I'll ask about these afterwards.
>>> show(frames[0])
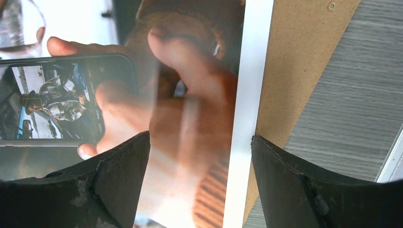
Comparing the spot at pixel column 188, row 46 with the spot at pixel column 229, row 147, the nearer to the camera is the spot at pixel column 188, row 46.
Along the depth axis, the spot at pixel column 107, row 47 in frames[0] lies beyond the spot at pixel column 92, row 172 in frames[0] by 0.06 m.
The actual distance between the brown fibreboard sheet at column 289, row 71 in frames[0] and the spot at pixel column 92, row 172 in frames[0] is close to 0.13 m.
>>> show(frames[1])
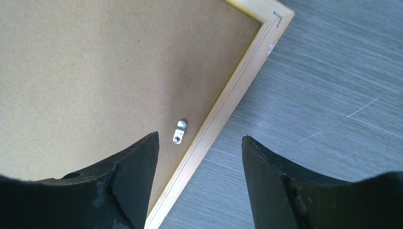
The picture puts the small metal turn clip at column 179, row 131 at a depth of 0.19 m.
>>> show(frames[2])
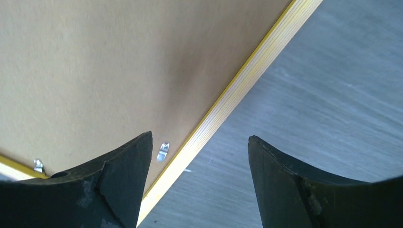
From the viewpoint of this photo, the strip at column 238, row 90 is 0.18 m away.
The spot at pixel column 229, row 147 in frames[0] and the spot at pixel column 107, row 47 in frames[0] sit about 0.11 m from each other.
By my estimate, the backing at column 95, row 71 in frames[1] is 0.18 m from the camera.
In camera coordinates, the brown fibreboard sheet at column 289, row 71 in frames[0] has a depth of 0.14 m.
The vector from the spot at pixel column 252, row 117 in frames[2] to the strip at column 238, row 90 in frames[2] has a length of 0.03 m.
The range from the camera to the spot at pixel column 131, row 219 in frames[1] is 0.10 m.
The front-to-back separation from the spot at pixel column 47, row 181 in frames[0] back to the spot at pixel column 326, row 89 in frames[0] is 0.08 m.
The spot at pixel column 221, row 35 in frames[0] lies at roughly 0.13 m from the camera.
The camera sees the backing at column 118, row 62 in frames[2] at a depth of 0.18 m.
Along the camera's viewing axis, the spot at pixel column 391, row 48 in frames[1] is 0.16 m out.
